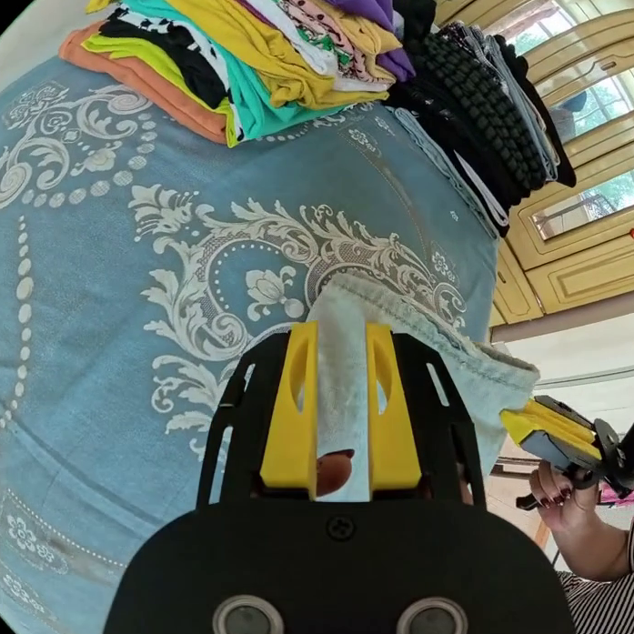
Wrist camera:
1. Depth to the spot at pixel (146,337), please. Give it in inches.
8.4 in
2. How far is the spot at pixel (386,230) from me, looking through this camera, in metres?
0.401 m
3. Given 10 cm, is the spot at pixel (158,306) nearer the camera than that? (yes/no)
no
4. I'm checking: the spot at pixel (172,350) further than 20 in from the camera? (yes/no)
no
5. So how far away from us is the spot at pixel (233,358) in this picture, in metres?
0.246 m
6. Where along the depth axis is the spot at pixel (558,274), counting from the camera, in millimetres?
1128 mm
